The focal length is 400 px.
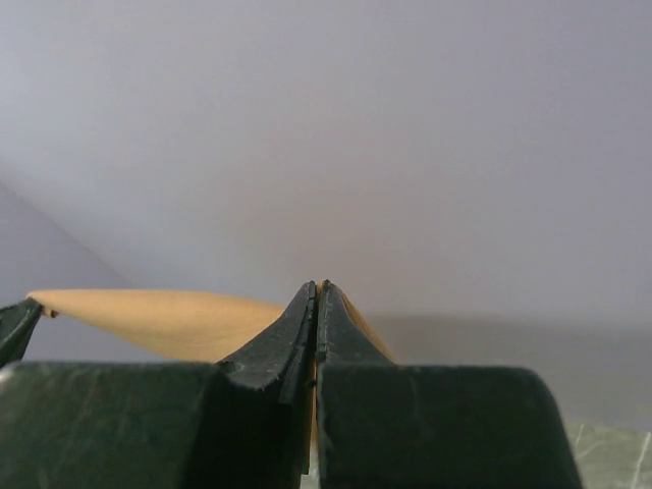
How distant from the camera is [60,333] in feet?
2.42

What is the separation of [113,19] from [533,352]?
0.54m

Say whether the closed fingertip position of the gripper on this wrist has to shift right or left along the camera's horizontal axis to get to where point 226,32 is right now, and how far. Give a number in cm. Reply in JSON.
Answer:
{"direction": "left", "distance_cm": 7.7}

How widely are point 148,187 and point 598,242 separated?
501 mm

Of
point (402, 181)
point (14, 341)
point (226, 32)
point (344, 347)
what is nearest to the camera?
point (344, 347)

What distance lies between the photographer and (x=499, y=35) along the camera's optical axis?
0.774 ft

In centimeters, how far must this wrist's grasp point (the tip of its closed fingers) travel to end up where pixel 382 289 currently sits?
34.4

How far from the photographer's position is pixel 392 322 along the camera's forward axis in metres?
0.54

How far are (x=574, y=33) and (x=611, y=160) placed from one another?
0.09 m

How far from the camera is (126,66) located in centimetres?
36.9

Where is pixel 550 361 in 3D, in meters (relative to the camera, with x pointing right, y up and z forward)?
(0.252, -0.138, 0.462)

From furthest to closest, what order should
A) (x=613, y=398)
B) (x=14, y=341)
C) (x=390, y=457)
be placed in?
1. (x=613, y=398)
2. (x=14, y=341)
3. (x=390, y=457)

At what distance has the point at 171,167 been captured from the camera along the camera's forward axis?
463mm

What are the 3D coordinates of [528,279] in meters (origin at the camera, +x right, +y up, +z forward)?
(0.185, -0.035, 0.379)

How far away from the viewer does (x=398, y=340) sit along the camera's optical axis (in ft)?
1.85

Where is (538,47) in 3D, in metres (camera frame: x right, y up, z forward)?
(0.120, 0.115, 0.233)

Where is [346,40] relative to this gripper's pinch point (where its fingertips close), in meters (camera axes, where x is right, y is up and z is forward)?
(0.014, 0.157, 0.124)

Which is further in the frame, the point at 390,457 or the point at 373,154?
the point at 373,154

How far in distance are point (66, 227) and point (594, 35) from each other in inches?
32.58

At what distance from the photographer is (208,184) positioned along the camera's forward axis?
0.46 meters

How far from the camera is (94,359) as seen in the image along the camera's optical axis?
77.6 cm

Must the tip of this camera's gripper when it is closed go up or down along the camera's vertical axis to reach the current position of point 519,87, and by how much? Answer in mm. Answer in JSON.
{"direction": "up", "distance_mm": 118}

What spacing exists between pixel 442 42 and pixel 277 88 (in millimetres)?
136

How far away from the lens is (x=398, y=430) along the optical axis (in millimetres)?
30

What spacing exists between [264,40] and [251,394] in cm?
30.7

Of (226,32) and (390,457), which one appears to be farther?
(226,32)

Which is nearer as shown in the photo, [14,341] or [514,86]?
[514,86]
